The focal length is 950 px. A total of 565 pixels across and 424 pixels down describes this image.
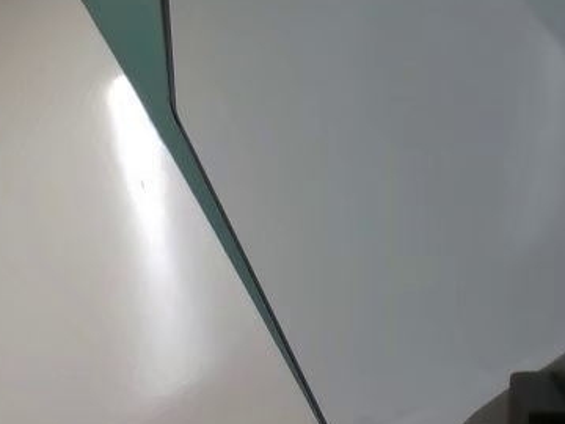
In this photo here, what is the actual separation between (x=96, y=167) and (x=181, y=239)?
0.196 meters

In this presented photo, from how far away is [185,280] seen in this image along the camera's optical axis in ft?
4.443

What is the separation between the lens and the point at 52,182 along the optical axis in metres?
1.467

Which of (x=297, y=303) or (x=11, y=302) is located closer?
(x=297, y=303)

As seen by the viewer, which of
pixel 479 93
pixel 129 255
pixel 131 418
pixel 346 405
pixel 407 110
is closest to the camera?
pixel 479 93

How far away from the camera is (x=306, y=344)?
81.0 centimetres

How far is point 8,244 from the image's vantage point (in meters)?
1.395

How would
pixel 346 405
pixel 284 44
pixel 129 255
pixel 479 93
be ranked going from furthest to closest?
pixel 129 255 > pixel 346 405 > pixel 284 44 > pixel 479 93

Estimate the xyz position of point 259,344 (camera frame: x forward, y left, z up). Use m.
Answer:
(1.292, 0.031, -0.181)

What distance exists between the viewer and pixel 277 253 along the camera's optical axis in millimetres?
781

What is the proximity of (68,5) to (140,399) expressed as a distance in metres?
0.804

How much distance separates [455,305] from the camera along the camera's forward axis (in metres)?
0.442

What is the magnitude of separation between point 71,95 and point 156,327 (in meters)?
0.480

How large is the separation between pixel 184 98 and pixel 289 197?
265mm

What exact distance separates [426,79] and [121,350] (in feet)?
3.183

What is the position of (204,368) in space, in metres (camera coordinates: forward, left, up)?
(1.262, 0.103, -0.208)

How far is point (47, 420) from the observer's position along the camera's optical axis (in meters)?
1.215

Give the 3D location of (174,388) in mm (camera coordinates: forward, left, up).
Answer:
(1242, 141, -231)

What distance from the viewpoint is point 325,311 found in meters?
0.696

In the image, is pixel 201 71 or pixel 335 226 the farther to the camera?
pixel 201 71

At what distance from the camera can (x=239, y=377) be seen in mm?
1254

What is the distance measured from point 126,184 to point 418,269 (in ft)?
3.424

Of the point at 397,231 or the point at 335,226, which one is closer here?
the point at 397,231
